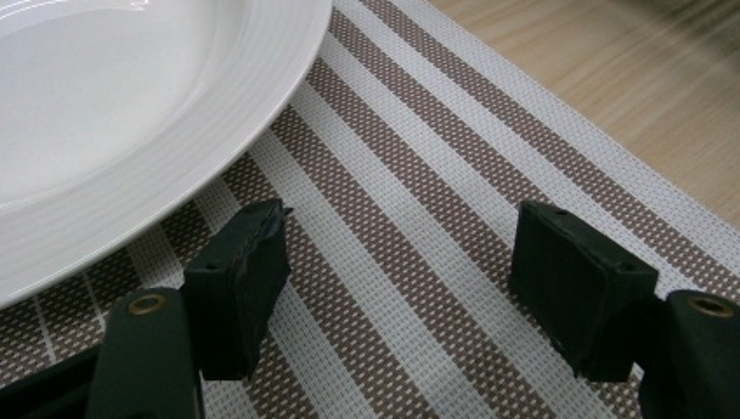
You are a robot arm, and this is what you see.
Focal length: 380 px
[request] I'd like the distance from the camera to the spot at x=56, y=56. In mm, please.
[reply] 143 mm
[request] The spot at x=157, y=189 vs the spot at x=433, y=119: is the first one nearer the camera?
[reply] yes
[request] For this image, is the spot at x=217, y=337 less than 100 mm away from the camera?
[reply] yes
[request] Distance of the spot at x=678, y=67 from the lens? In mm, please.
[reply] 150 mm
